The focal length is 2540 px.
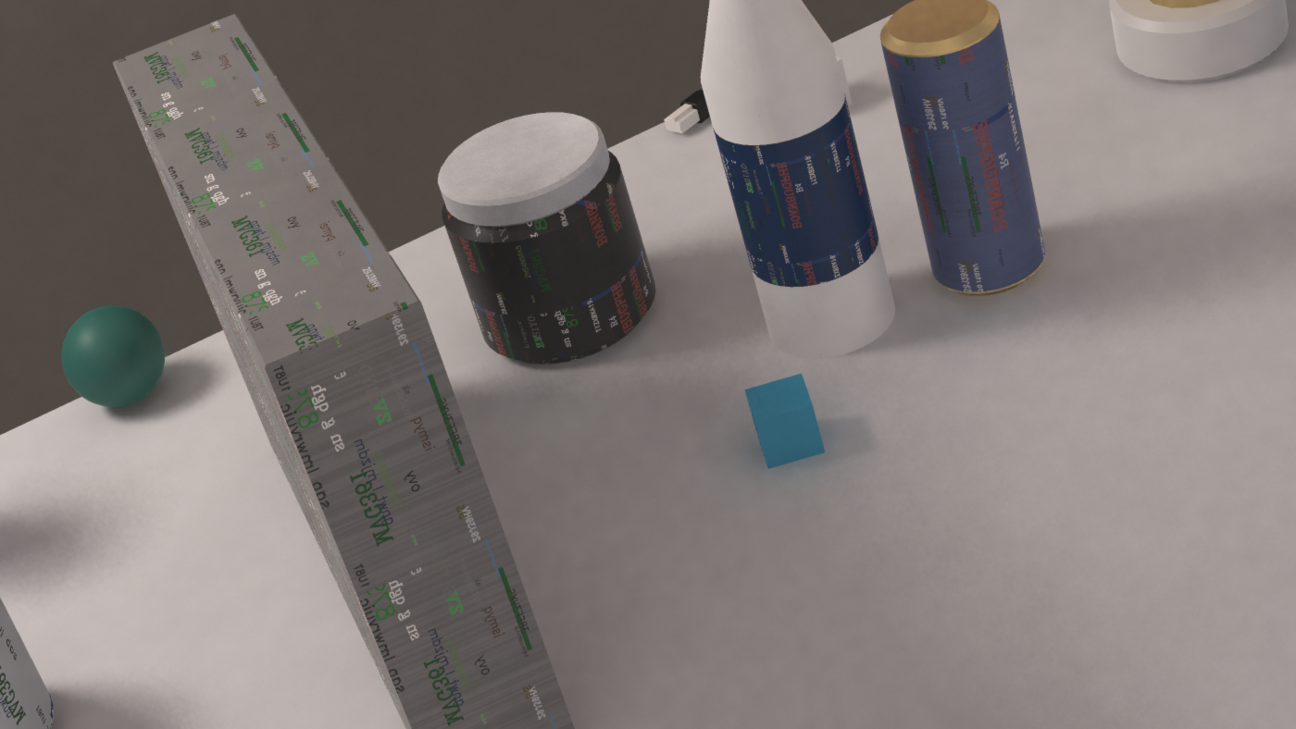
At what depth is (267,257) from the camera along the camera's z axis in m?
0.921

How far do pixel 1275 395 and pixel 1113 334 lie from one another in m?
0.089

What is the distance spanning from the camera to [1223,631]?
37.35 inches

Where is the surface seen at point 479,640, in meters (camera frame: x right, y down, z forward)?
(-0.063, 0.103, 0.942)

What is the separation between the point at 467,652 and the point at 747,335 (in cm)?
30.0

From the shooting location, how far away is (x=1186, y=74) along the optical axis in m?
1.274

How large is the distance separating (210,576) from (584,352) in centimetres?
20.5

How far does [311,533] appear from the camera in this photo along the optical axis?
3.771ft

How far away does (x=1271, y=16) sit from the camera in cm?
126.8

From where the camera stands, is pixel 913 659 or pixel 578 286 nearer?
pixel 913 659

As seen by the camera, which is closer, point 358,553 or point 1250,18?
point 358,553

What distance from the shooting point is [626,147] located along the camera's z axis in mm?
1373

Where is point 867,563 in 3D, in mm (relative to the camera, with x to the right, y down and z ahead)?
(89, 81, 1033)

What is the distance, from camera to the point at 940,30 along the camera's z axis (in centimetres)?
110.4

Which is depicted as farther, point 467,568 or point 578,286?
point 578,286

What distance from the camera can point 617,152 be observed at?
137.1cm

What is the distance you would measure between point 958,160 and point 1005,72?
0.044m
